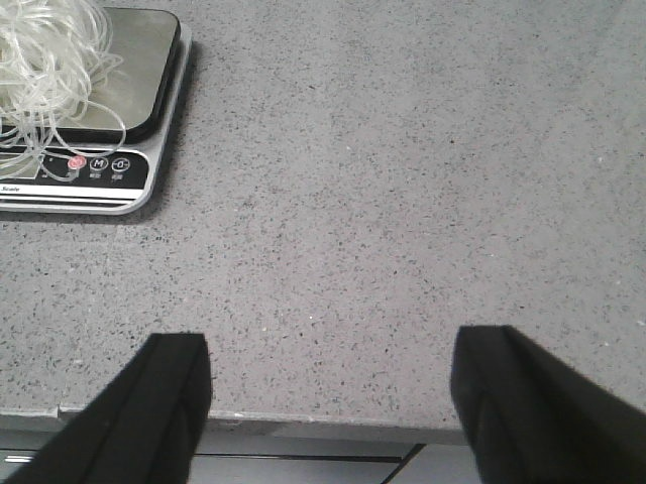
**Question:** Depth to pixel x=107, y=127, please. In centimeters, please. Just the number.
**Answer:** 34.1

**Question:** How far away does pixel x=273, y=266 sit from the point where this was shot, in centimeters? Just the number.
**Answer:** 32.7

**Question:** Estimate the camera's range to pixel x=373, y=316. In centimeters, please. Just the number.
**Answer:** 31.1

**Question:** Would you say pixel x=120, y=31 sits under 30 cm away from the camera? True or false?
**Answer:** False

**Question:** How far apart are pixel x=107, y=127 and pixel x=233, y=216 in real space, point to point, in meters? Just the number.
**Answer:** 0.104

